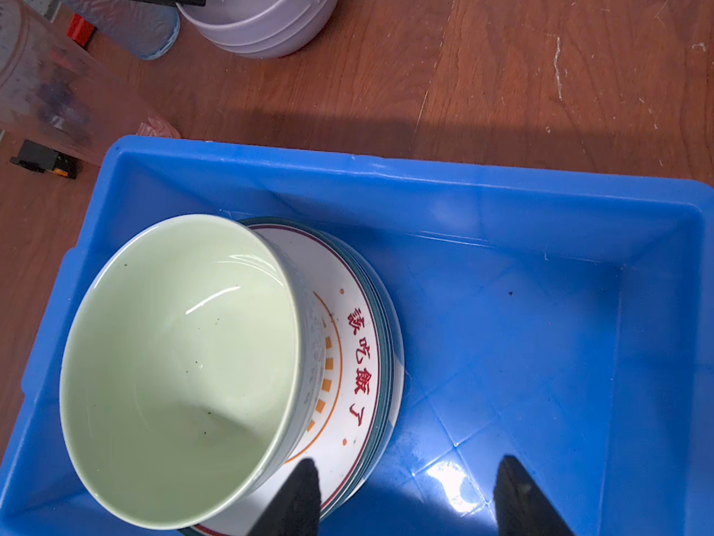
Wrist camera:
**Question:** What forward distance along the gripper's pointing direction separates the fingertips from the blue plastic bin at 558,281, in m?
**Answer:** About 0.159m

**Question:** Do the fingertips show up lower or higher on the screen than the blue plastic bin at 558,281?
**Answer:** Lower

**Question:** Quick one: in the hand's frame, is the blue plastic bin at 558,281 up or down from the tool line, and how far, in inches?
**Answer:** 1.3in down

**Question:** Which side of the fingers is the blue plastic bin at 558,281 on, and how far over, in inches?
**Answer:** 4.2in to the right

